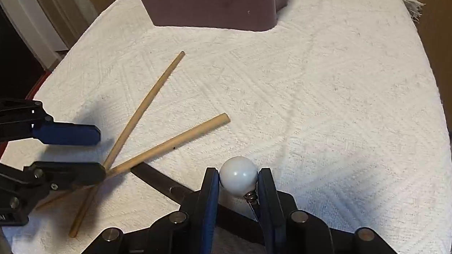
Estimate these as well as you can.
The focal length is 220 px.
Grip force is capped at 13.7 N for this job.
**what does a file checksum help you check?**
It helps you check that a file hasn't been corrupted or changed.

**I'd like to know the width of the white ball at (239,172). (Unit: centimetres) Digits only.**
2.2

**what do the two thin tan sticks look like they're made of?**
They look like they're made of wood.

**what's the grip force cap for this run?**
The grip force cap is 13.7 N.

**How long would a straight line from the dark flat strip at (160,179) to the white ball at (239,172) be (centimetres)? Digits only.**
6.0

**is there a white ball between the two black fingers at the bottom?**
yes, there is

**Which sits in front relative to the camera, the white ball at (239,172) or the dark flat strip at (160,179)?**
white ball

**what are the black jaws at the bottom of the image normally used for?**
grasping and holding objects

